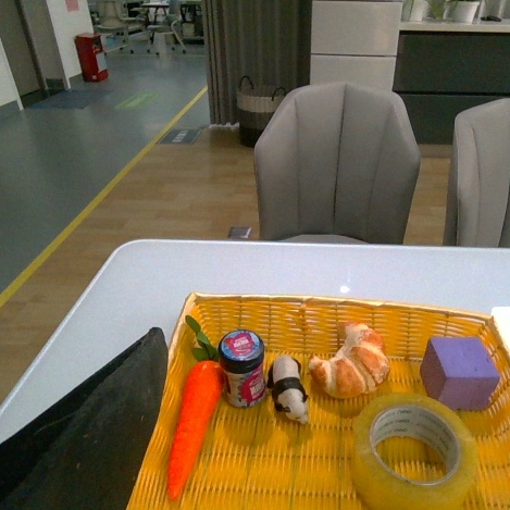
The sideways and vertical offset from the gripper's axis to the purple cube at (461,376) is 162 millimetres right and 264 millimetres down.
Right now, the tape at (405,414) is 372 millimetres from the gripper tips.
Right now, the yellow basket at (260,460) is 377 millimetres from the gripper tips.
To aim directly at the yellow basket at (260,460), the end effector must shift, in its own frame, down.
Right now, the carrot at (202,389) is 384 millimetres from the gripper tips.
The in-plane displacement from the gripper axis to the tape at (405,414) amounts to 100 millimetres right and 285 millimetres down.
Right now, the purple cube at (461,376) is 396 millimetres from the gripper tips.
